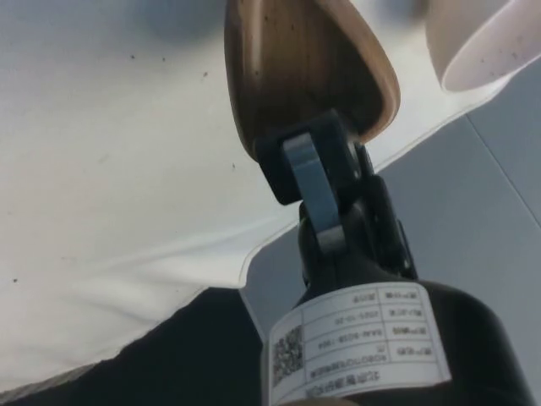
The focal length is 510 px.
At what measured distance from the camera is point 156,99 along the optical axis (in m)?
0.293

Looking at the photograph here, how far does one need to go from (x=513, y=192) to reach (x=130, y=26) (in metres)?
1.100

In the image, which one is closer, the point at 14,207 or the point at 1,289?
the point at 14,207

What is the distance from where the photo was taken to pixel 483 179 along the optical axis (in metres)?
1.187

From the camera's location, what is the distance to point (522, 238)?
1.156m

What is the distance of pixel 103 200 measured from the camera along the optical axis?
37.7 cm

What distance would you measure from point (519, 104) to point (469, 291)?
1.446ft

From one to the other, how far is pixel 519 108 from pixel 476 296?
439 mm

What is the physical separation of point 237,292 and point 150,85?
136.7 centimetres

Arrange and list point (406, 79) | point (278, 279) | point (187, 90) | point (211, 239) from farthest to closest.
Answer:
1. point (278, 279)
2. point (211, 239)
3. point (406, 79)
4. point (187, 90)

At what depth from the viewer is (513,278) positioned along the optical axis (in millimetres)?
1176

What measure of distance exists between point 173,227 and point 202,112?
195 millimetres

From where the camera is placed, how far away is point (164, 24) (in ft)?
0.790

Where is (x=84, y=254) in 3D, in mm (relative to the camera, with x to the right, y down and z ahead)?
(-165, 37, 455)

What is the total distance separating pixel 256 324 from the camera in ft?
5.198

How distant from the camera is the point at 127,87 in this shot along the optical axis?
0.271 m

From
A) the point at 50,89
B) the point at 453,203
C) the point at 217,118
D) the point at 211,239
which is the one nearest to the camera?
the point at 50,89

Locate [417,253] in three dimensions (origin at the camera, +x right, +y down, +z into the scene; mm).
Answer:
(364, 104, 1293)

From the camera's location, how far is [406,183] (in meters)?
1.289

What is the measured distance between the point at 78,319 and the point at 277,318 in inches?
37.46

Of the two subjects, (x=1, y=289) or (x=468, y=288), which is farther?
(x=468, y=288)

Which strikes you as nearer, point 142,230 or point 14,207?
point 14,207

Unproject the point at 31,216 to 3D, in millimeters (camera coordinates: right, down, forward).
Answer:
(-163, 3, 351)
